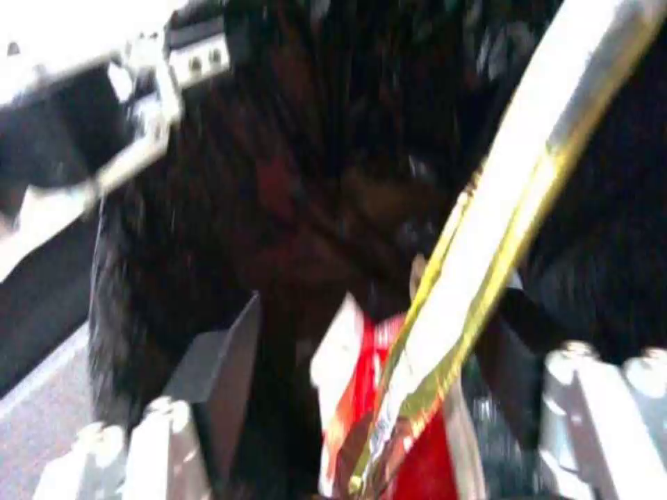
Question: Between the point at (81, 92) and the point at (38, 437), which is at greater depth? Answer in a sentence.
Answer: The point at (38, 437) is deeper.

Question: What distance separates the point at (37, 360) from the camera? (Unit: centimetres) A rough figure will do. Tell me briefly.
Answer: Depth: 49 cm.

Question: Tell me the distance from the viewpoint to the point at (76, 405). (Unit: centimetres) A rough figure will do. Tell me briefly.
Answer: 51 cm, roughly.

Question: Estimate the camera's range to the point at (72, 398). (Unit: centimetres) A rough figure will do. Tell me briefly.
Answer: Around 51 cm.

